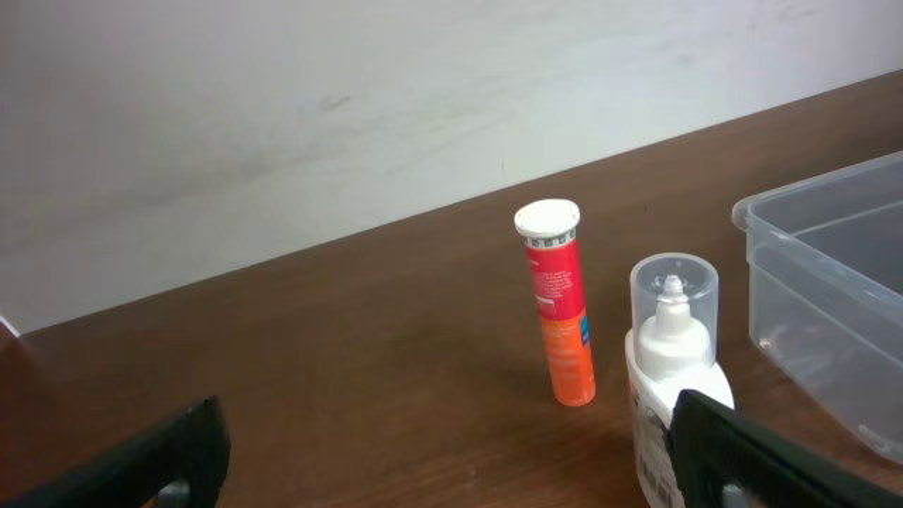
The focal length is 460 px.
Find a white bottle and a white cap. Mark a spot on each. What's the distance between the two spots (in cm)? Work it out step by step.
White bottle: pixel (672, 366), depth ~ 18.0 cm
White cap: pixel (546, 218), depth ~ 24.0 cm
Difference in the image plane ~ 7.4 cm
Depth difference = 24.0 - 18.0 = 6.0 cm
Total distance = sqrt(difference in the image plane**2 + depth difference**2) = sqrt(7.4**2 + 6.0**2) = 9.5 cm
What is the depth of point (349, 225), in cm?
62.5
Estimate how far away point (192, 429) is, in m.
0.08
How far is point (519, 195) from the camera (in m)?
0.60
